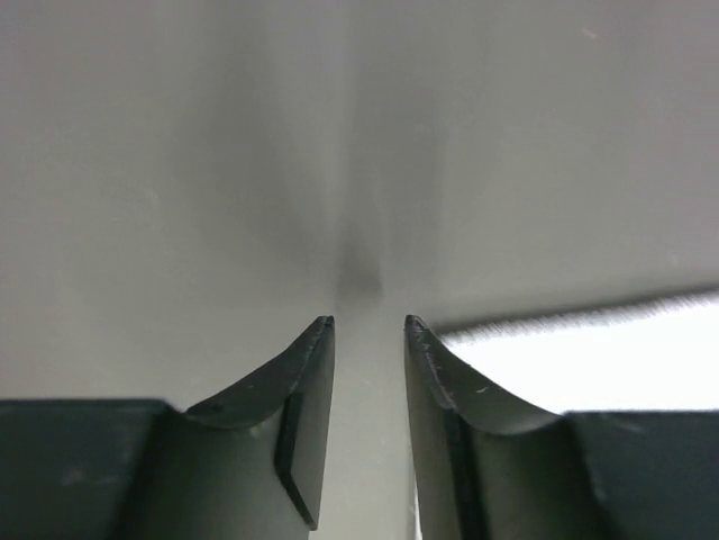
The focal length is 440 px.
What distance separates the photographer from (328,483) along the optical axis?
19.8 centimetres

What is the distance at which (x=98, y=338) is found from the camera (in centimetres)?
15.5

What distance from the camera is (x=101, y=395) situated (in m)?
0.164

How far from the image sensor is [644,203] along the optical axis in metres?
0.167

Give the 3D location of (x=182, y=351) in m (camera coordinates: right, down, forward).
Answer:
(-0.068, 0.030, 0.162)

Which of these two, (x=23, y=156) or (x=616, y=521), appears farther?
(x=23, y=156)

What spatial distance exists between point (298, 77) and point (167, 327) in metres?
0.098

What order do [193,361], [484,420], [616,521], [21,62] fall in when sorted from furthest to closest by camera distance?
[193,361]
[21,62]
[484,420]
[616,521]

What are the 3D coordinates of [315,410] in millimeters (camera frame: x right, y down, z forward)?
(-11, 31, 98)

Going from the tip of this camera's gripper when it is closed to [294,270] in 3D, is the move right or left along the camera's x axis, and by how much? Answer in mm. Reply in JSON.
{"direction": "left", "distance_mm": 26}

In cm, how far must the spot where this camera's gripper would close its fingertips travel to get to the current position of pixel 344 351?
2.8

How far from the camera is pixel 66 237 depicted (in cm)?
14.1

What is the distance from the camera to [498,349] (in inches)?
7.06

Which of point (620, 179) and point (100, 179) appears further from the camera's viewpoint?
point (620, 179)

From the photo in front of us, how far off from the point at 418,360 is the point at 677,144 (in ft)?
0.440

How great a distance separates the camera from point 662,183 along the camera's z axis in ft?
0.541

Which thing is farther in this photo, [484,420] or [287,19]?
[287,19]

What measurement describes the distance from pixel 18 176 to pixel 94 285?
1.56 inches

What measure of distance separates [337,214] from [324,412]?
6.7 cm

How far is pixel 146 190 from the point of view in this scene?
0.455 ft

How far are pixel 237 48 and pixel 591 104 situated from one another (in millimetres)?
117

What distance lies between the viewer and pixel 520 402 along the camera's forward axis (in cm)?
7.9

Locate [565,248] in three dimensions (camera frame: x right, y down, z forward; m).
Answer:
(0.078, -0.009, 0.169)

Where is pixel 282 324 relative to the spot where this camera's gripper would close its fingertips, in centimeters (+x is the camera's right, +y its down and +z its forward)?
(-3.2, 0.1, 1.5)

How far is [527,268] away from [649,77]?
0.252 feet

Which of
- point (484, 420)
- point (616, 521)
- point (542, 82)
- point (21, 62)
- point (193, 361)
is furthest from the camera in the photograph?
point (193, 361)

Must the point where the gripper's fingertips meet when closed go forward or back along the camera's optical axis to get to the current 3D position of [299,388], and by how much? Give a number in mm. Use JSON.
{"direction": "back", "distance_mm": 64}
